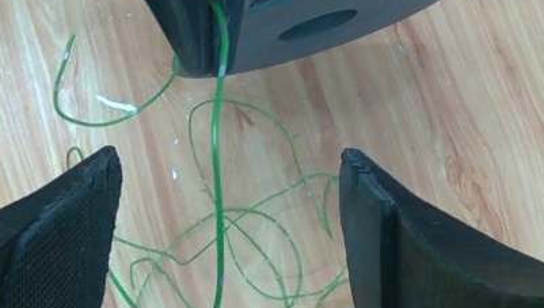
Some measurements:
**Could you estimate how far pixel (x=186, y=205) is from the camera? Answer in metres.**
Estimated at 0.460 m.

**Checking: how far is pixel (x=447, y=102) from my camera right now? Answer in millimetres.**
Around 502 mm.

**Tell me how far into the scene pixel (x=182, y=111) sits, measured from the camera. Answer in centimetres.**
Somewhere near 46.4 cm.

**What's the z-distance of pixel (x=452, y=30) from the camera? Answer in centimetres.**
The depth is 50.7 cm.

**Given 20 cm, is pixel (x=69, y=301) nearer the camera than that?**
Yes.

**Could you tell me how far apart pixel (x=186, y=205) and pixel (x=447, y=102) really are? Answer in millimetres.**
The distance is about 236 mm.

